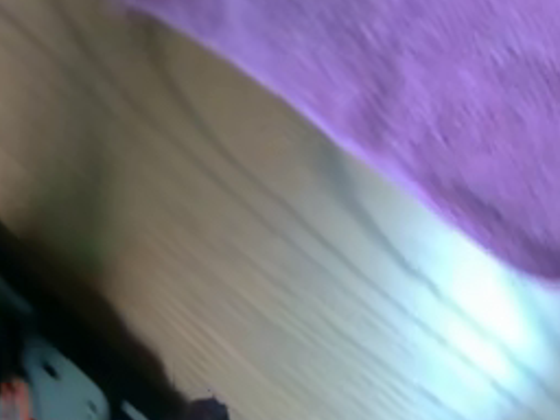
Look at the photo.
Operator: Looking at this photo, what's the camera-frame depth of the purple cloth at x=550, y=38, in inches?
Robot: 8.9 in
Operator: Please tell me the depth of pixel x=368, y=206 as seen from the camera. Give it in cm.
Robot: 28.4 cm
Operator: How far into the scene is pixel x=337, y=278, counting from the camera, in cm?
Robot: 30.0 cm
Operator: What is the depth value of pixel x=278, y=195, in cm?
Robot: 31.4 cm
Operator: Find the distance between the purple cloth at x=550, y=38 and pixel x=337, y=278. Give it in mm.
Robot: 131 mm
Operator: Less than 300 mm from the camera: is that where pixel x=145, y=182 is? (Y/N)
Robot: N
